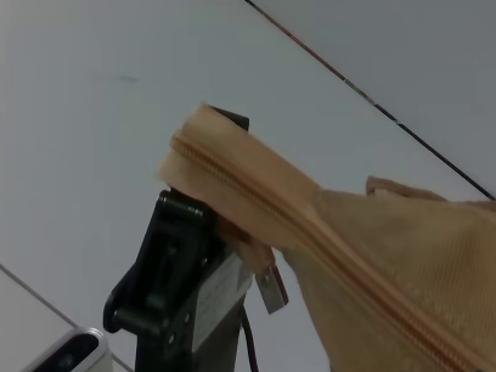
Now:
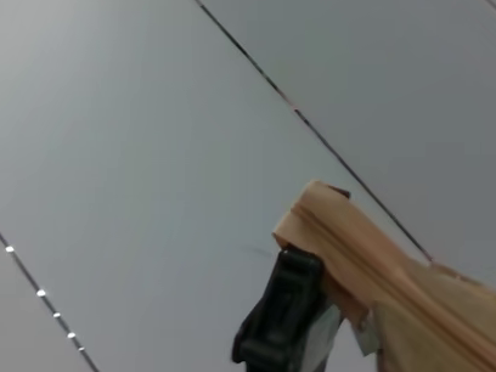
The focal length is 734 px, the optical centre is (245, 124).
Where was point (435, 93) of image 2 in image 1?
out of view
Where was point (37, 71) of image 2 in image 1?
out of view
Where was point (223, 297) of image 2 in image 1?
[93, 137]
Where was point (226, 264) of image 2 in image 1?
[91, 102]
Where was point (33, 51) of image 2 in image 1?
out of view
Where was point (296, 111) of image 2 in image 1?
out of view
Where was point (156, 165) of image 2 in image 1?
out of view
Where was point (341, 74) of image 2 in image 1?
out of view
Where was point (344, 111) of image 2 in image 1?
out of view
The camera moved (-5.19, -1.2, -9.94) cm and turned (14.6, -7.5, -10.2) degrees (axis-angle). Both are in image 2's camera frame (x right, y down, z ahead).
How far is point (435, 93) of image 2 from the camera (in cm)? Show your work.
Match in image 1: out of view, so can't triangulate
Depth ≈ 75.3 cm
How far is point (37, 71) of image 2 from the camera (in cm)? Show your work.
Match in image 1: out of view, so can't triangulate
Depth ≈ 98.9 cm
